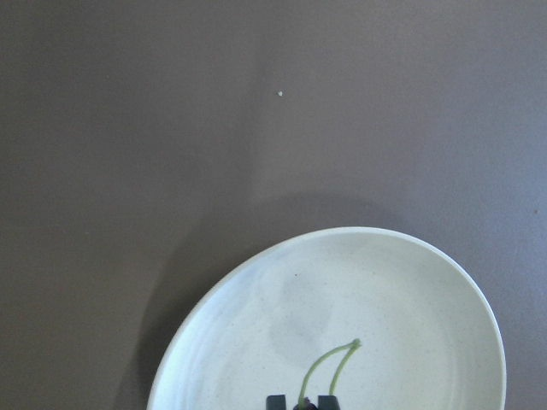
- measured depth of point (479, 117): 0.25 m
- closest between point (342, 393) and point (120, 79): point (120, 79)
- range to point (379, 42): 0.23 m
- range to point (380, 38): 0.23 m
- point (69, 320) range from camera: 0.20 m
